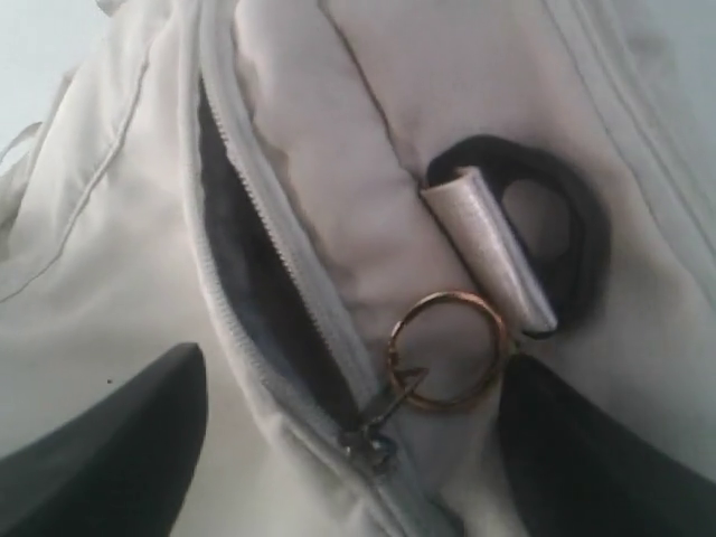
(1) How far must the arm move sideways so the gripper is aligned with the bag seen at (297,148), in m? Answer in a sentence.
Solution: The lateral shift required before the jaws line up with the bag seen at (297,148) is 0.012 meters left.
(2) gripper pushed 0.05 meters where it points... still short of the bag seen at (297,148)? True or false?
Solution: False
